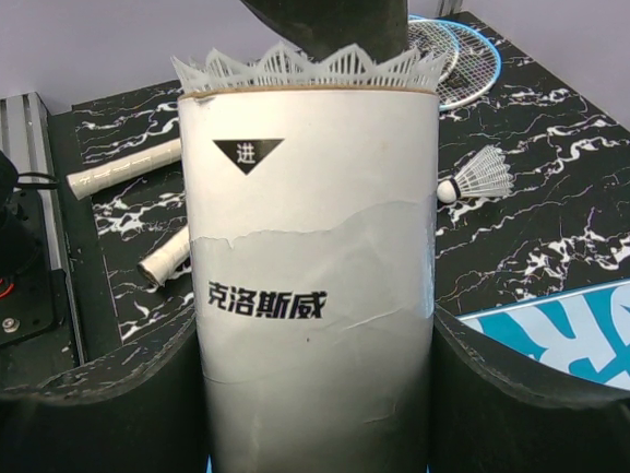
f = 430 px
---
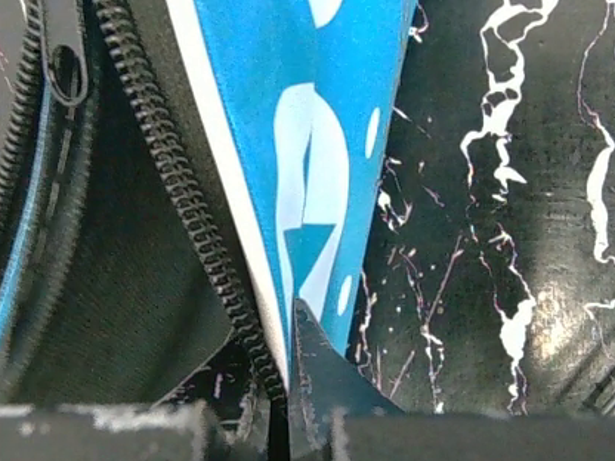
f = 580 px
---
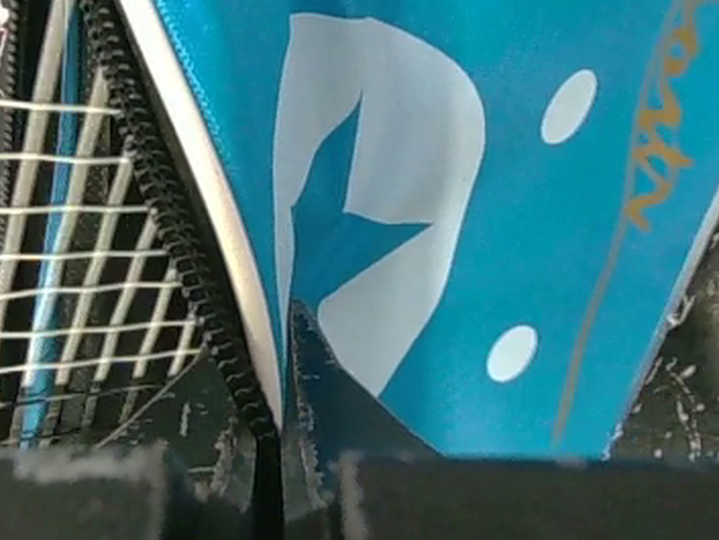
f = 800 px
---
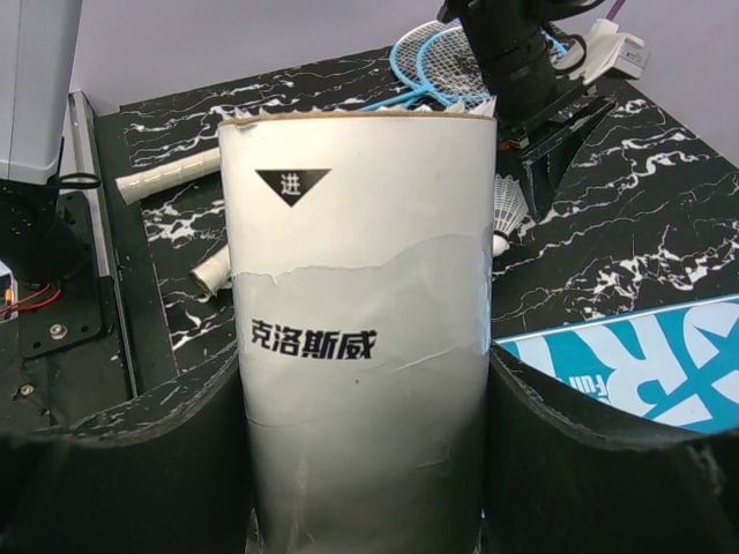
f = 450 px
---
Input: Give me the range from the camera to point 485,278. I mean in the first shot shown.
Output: 44.6 centimetres
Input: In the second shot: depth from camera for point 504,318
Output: 26.4 centimetres
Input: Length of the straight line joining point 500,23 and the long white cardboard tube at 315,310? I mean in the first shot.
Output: 83.2 centimetres
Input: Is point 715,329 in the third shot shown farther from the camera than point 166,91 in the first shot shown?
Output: No
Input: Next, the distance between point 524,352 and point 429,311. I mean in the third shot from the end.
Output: 4.5 centimetres
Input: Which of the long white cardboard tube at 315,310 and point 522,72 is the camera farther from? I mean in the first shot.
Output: Point 522,72
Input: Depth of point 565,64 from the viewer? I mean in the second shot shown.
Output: 25.5 centimetres
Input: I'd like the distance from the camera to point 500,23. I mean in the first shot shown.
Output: 74.3 centimetres
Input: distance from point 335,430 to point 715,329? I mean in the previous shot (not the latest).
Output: 19.8 centimetres
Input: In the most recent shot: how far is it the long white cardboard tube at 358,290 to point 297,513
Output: 5.1 centimetres
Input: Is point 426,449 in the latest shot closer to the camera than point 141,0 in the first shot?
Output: Yes
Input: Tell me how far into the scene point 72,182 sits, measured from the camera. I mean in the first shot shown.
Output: 49.2 centimetres
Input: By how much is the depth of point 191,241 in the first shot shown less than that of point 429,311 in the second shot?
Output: 18.2 centimetres
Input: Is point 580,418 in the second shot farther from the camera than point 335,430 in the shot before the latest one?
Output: No
